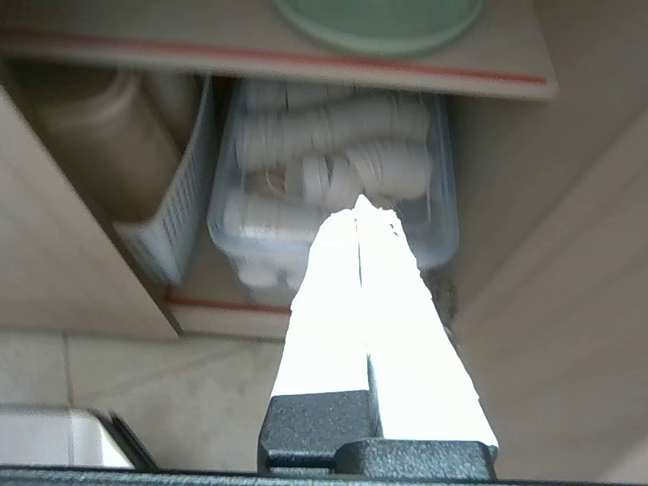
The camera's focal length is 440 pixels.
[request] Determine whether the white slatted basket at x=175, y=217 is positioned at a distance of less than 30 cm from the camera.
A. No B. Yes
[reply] A
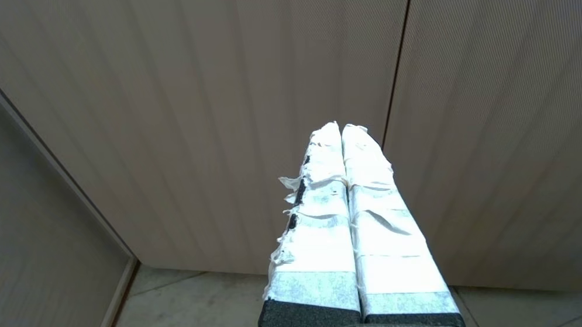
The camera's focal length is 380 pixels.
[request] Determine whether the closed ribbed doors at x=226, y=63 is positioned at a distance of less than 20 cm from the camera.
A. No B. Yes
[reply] A
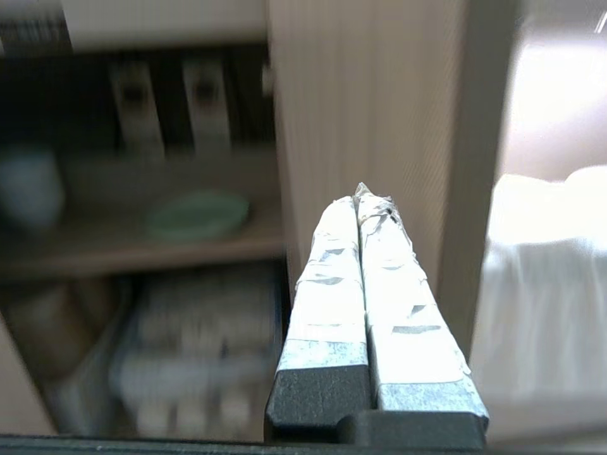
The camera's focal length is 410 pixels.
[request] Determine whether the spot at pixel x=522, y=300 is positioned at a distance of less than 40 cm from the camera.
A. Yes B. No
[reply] B
